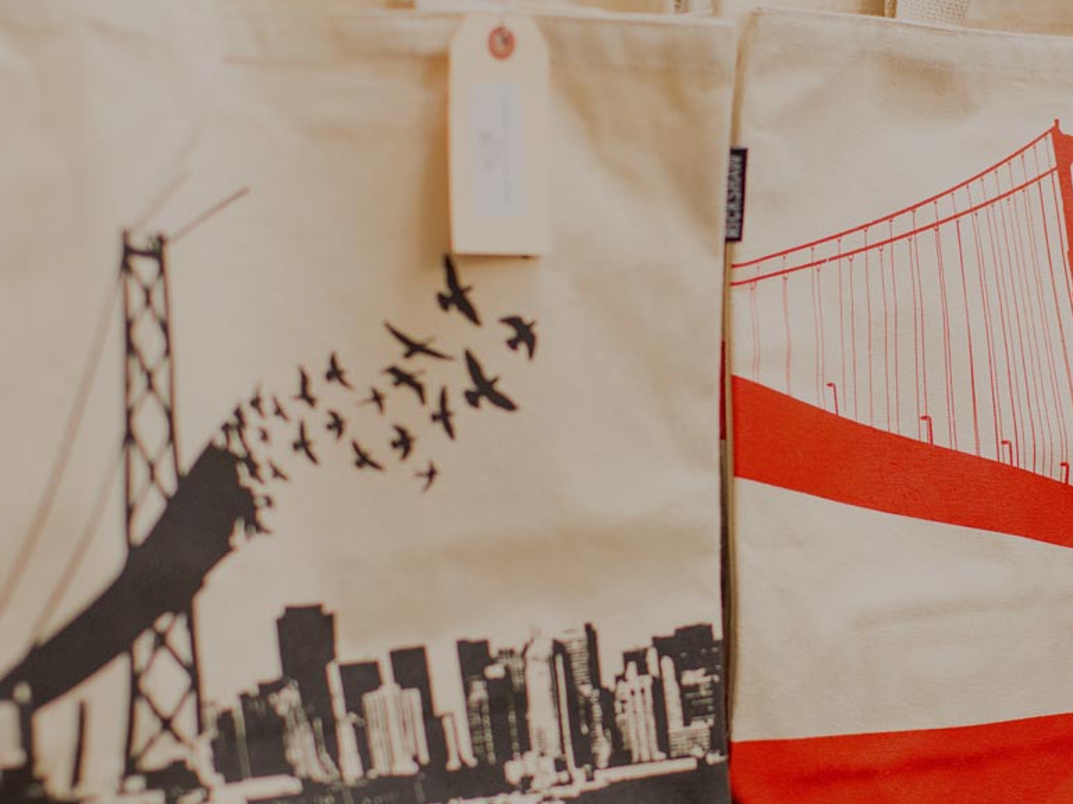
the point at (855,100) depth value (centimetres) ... 79.0
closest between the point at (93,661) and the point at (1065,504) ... point at (93,661)
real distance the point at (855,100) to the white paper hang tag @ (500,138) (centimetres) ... 16.9
